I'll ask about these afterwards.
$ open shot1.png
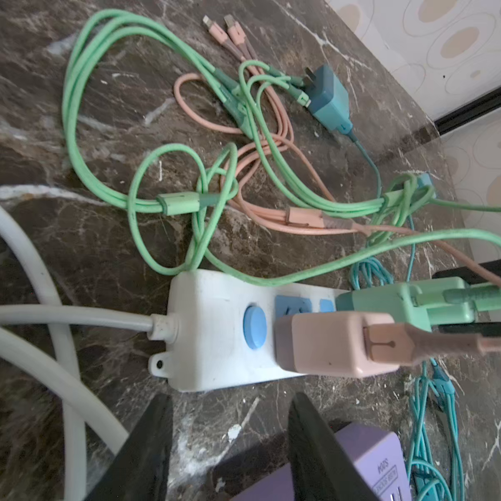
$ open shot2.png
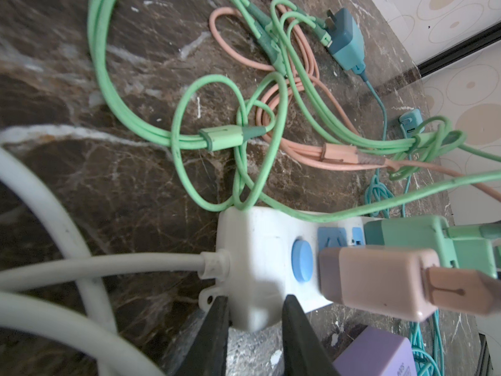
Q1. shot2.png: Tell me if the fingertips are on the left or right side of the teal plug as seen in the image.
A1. left

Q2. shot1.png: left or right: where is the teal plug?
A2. right

